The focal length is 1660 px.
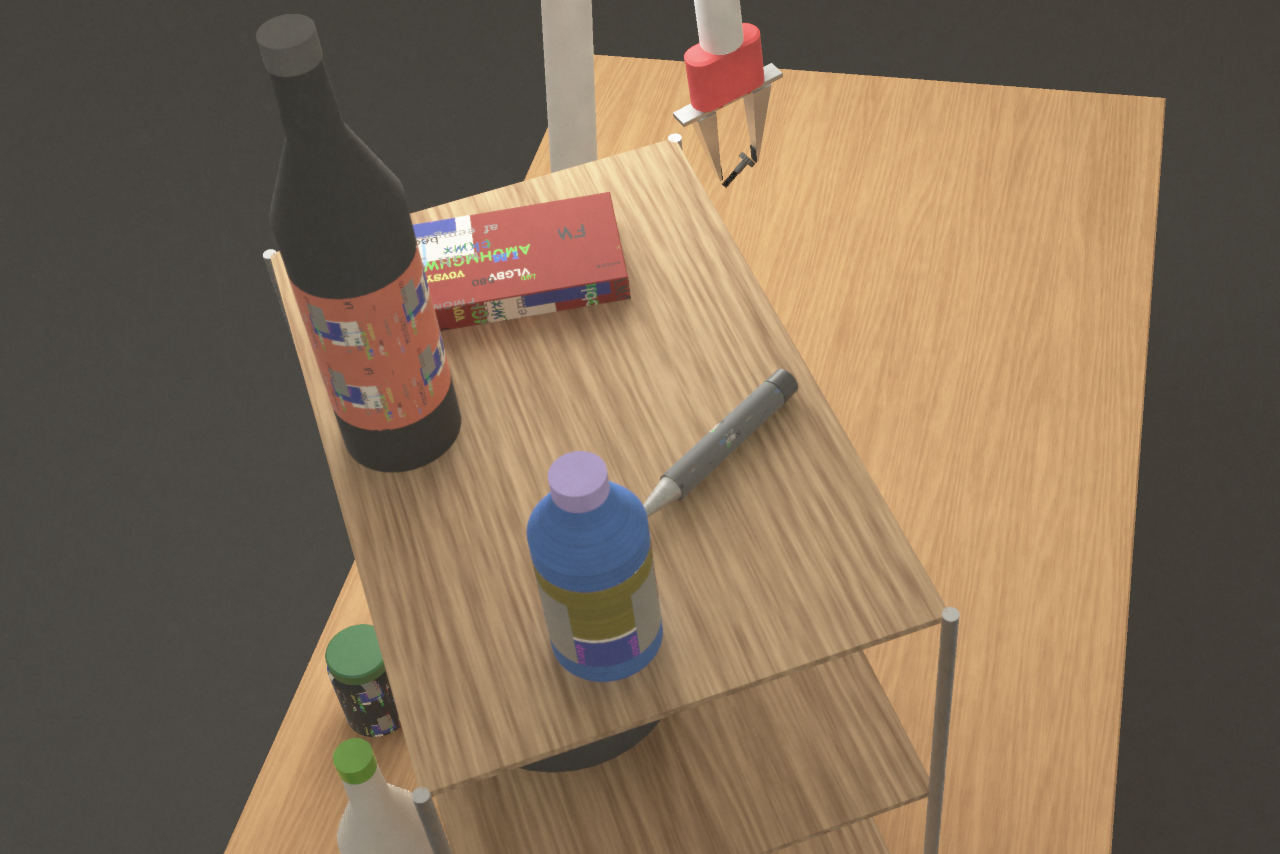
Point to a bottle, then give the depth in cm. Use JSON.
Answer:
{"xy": [355, 268], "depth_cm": 91.1}

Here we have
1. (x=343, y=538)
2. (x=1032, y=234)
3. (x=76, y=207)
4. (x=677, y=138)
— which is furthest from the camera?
(x=76, y=207)

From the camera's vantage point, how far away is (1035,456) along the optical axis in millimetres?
1763

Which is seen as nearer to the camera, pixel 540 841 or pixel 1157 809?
pixel 540 841

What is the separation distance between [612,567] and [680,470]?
15.6cm

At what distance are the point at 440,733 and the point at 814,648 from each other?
21.1 centimetres

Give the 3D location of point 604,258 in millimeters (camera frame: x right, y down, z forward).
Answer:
(-24, -113, 1120)

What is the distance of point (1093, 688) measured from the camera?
1569 mm

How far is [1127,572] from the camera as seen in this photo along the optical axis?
5.426 feet

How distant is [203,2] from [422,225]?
303.1 centimetres

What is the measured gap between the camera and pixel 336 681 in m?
1.546

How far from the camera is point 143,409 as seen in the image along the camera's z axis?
3.047 m

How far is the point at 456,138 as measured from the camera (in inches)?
137.65

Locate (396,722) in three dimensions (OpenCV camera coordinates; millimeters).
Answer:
(-233, 283, 1594)

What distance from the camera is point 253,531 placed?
282.8cm

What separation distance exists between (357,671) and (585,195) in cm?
55.9

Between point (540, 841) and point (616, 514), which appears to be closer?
point (616, 514)

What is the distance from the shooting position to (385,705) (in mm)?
1567
